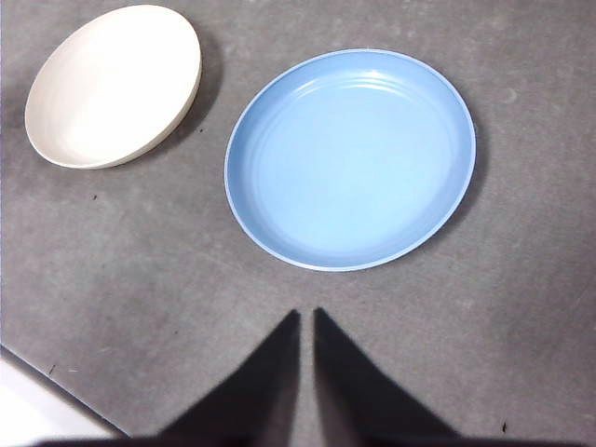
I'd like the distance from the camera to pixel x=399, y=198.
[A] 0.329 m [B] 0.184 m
[A]
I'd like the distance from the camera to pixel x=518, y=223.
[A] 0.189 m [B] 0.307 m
[B]
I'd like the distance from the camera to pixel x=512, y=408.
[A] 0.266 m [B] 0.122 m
[A]
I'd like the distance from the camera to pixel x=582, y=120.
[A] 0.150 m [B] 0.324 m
[B]
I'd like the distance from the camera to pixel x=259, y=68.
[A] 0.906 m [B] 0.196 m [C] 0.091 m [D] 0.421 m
[D]
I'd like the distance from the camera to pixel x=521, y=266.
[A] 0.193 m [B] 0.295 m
[B]
